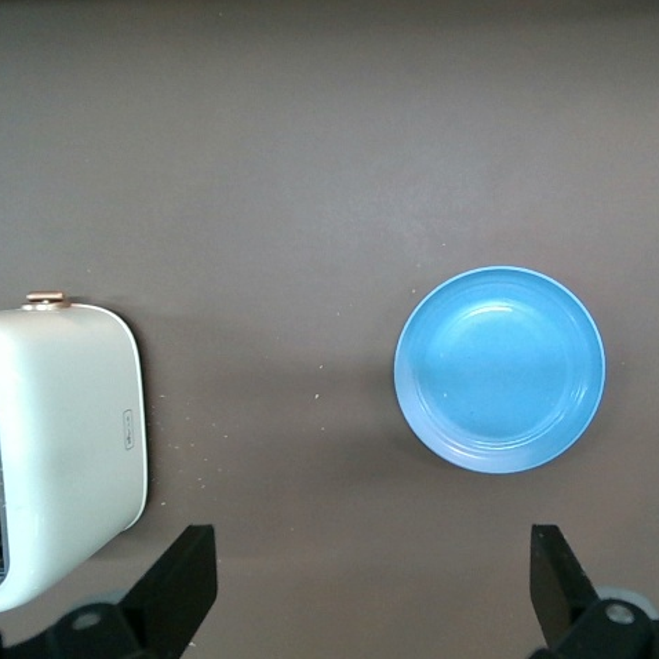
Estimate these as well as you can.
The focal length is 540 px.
Query: If the gripper is at the image centre, which way, left or right, must it move in the image to get away from the cream toaster?
Result: right
Query: If a perception system reported the cream toaster's side relative to the gripper in the camera view with left and right swapped by a bug, which side would it report, left or right?
Result: right
